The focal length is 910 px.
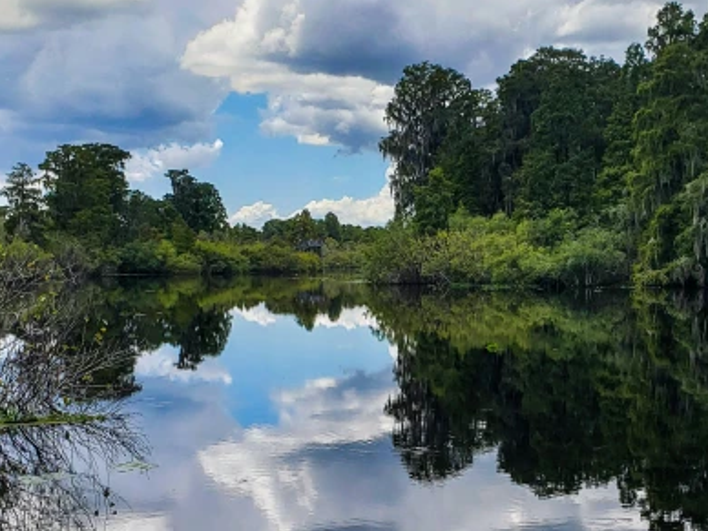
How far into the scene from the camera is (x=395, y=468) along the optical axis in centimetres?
862

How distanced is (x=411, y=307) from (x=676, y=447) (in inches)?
986

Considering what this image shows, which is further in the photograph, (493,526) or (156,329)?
(156,329)

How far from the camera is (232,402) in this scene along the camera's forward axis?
12886mm

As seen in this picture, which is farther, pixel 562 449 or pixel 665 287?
pixel 665 287

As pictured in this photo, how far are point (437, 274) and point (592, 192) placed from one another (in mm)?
10115

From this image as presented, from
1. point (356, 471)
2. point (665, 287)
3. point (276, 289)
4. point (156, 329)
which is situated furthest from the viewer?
point (276, 289)

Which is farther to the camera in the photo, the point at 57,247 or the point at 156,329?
the point at 57,247

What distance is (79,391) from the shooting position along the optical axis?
11.2m

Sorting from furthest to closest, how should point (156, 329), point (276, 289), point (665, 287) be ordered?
point (276, 289) → point (665, 287) → point (156, 329)

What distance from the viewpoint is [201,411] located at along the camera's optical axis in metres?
12.0

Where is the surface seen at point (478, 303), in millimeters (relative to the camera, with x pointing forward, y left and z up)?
(34484, -4832, -1474)

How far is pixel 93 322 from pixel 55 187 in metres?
49.5

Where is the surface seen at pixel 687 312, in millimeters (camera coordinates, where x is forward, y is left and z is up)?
(27604, -10507, -1485)

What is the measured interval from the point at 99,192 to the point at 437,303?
41.8 meters

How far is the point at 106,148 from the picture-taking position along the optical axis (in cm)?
7670

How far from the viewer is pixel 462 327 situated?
77.4ft

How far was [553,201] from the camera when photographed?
2062 inches

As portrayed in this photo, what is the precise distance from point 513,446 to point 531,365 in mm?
6208

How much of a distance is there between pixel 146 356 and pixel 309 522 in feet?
39.2

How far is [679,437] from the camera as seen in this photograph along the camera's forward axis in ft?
30.5

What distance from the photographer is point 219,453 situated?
9.45m

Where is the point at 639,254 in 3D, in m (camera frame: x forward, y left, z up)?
(43.10, -13.96, 0.55)
